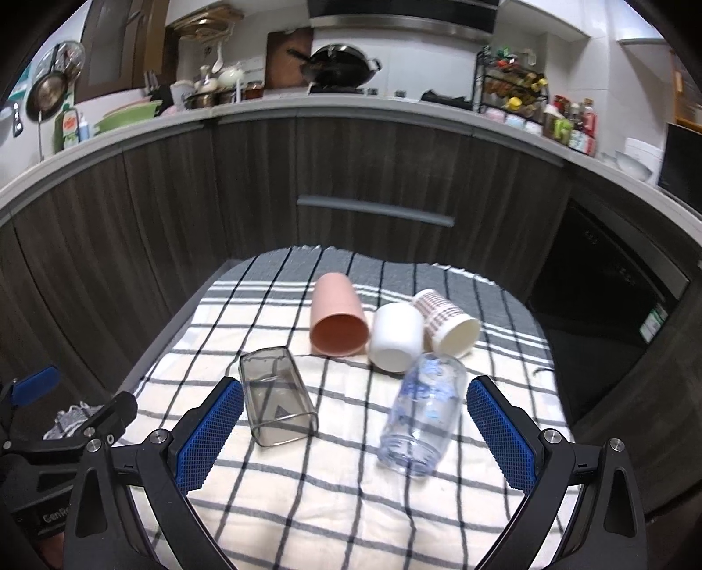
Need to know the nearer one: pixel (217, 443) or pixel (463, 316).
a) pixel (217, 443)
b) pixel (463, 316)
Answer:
a)
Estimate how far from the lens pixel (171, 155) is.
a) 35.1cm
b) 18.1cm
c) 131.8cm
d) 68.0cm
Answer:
d)
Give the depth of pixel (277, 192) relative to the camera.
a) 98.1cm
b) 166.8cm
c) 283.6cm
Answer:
a)
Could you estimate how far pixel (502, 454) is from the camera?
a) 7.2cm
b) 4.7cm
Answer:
a)
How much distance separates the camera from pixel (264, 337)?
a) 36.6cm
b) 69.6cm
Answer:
a)
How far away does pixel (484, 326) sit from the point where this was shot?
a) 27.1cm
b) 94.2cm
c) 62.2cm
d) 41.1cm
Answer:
d)
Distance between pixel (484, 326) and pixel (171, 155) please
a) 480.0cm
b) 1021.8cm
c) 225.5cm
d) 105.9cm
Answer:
d)
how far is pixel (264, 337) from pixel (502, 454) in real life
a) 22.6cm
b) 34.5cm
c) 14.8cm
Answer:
b)
